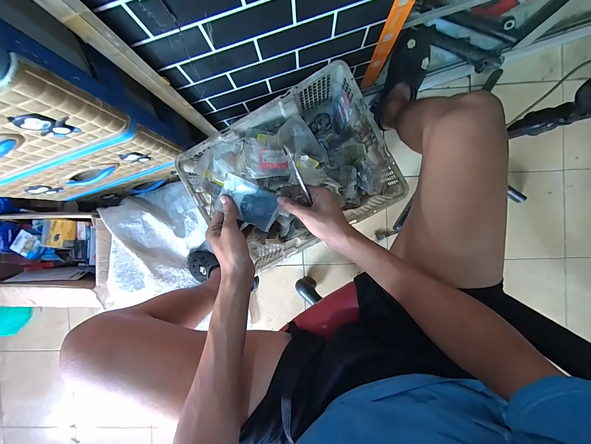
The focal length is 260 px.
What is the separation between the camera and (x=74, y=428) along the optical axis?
3.441 ft

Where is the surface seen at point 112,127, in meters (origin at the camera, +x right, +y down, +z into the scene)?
(-0.328, -0.169, 0.461)

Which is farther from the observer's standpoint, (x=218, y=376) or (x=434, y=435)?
(x=218, y=376)

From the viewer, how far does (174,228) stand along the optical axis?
82.2 centimetres

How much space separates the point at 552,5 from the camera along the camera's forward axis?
27.35 inches

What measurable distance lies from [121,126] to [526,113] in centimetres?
85.2

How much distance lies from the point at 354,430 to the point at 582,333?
1175 mm

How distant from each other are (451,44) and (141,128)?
0.935 metres

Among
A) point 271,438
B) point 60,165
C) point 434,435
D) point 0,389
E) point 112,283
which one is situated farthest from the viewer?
point 0,389

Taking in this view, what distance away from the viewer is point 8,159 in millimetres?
454

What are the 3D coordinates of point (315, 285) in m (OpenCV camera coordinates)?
(0.070, 0.225, 0.909)

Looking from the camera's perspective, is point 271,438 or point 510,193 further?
point 510,193

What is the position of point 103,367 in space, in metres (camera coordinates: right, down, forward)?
(-0.257, 0.194, 0.343)

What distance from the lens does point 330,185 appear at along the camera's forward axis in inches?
26.53

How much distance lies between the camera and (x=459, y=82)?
37.04 inches

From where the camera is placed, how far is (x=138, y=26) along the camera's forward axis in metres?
0.374

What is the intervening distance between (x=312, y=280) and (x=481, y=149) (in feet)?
2.200

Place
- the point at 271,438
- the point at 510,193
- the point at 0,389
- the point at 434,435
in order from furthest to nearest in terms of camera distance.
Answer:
the point at 0,389
the point at 510,193
the point at 271,438
the point at 434,435

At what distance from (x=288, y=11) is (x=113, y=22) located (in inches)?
10.21

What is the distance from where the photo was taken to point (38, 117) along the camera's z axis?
372 millimetres

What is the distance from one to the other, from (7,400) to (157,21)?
1.593 meters

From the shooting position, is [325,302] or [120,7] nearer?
[120,7]

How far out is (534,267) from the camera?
3.075ft
